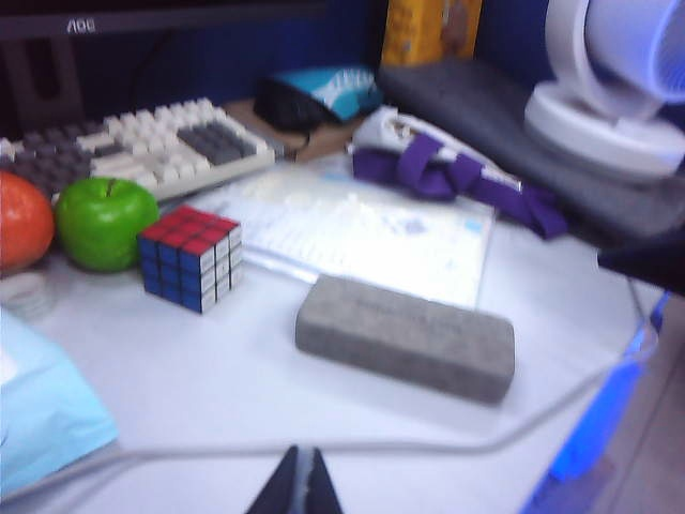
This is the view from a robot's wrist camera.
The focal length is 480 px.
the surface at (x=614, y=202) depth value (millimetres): 536
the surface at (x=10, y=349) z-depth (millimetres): 292
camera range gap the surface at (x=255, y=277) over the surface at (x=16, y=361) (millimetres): 151
